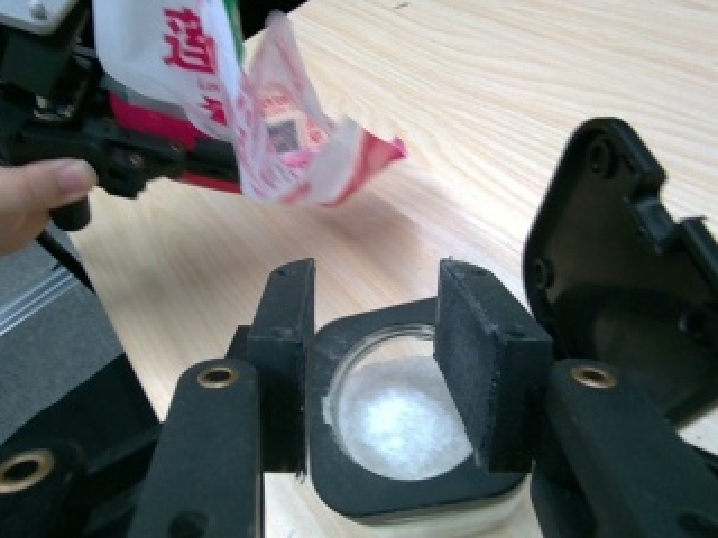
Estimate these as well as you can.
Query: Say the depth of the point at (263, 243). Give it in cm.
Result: 34.1 centimeters
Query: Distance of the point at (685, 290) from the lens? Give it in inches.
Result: 3.9 inches
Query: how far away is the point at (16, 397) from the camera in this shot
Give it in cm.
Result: 108.1 centimeters
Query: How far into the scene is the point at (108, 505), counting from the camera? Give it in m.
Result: 0.062 meters
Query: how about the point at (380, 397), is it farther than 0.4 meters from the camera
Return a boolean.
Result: false
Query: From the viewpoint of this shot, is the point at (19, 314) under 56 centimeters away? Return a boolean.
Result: false
